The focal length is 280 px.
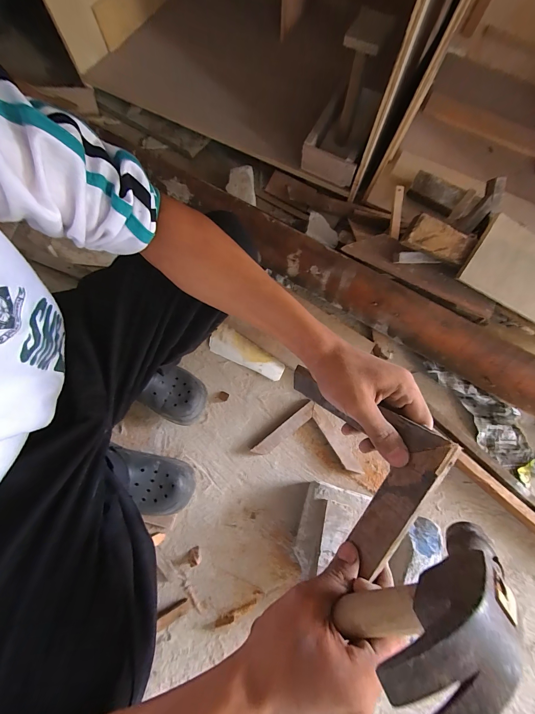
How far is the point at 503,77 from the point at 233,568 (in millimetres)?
1682

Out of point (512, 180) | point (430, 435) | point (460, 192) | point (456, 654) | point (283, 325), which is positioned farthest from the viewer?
point (512, 180)

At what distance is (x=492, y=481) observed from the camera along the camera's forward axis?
633 millimetres

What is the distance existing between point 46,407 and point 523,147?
4.562ft

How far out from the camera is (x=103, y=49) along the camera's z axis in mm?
860

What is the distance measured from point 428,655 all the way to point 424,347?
2.244 feet

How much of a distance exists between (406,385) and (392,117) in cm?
89.9

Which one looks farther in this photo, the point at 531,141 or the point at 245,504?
the point at 531,141

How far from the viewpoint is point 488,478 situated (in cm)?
63.7

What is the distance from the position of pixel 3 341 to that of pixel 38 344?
0.050 m

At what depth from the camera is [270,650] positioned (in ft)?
0.631

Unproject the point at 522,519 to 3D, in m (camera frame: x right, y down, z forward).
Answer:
(0.553, 0.353, 0.617)

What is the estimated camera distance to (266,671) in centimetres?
18.5

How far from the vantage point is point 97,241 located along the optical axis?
0.269m

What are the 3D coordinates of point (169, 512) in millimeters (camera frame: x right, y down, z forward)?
(-202, 318, 585)

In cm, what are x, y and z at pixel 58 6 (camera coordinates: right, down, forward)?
(-56.9, -95.5, 77.7)

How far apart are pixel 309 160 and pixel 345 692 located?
0.939 m

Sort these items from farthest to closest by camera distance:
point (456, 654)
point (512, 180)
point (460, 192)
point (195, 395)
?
point (512, 180) > point (460, 192) > point (195, 395) > point (456, 654)

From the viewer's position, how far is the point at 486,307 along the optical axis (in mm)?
670

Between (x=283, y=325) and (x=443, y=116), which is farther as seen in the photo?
(x=443, y=116)

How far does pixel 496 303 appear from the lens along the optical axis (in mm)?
660

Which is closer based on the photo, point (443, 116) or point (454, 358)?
point (454, 358)

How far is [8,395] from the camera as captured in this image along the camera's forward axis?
0.262 meters
